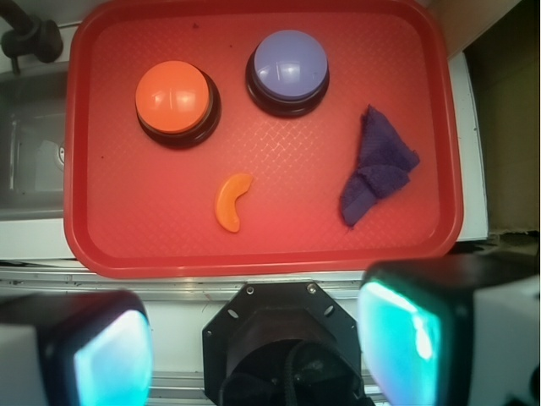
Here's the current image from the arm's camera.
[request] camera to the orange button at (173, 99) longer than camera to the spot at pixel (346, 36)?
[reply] no
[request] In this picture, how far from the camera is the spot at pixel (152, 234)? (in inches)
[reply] Close to 11.1 inches.
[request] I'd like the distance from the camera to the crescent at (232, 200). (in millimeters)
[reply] The crescent at (232, 200) sits about 281 millimeters away.
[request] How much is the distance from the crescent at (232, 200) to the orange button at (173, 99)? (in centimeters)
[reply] Best guess: 11.0 centimeters.
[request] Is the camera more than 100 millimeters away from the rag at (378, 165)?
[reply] yes
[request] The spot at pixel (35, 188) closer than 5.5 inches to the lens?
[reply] no
